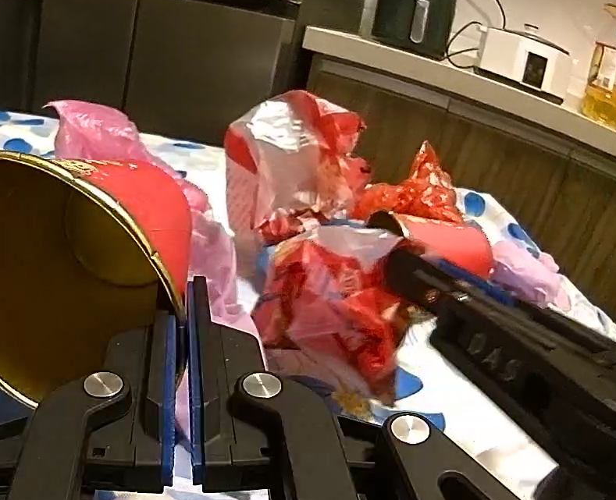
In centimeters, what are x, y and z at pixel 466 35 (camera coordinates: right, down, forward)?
(50.8, -60.3, 127.2)

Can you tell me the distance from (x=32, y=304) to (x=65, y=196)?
0.042 m

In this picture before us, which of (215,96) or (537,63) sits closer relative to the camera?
(215,96)

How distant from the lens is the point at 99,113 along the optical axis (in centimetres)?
24.0

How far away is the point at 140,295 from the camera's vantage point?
6.57 inches

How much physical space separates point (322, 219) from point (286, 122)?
2.62 inches

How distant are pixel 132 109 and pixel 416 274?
3.260 ft

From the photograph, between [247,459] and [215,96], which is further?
[215,96]

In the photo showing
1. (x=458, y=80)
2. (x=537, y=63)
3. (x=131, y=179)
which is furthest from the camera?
(x=537, y=63)

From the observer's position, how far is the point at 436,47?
3.907 ft

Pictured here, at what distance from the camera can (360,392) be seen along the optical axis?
199 millimetres

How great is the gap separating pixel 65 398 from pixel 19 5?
1.361 m

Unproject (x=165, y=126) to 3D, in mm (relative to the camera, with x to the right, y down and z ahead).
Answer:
(-316, -277, 1010)

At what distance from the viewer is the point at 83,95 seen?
3.455ft

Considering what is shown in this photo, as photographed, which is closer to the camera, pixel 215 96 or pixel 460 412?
pixel 460 412

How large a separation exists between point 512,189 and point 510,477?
0.845 metres

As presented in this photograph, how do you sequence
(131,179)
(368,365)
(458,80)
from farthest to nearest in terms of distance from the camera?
(458,80) → (368,365) → (131,179)

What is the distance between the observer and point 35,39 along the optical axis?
1058mm

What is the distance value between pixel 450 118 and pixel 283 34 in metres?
0.389

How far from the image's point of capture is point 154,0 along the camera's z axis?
0.898 metres

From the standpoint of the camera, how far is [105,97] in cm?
103.0

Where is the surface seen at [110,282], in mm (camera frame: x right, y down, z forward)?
(-73, 14, 167)

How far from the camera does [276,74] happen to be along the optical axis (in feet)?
2.966
